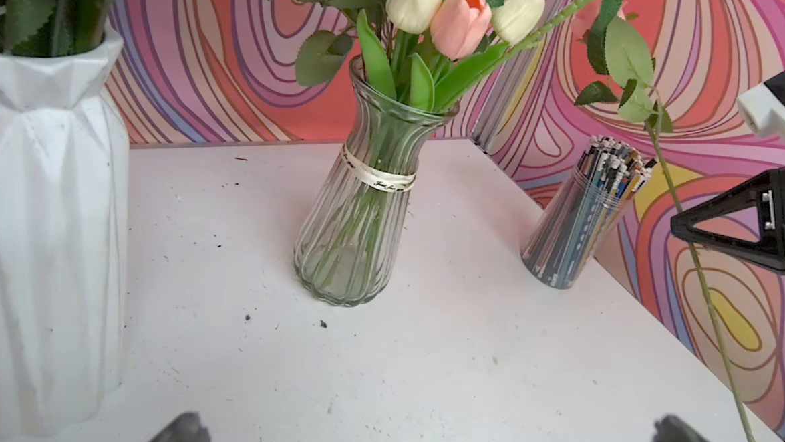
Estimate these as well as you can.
(1) After a vertical cut through the gripper's center, which piece, right or left, should I keep to hold on to the white vase?
Solution: Left
(2) From the camera's view, to which side is the gripper displaced from the white vase, right or left?
Solution: Right
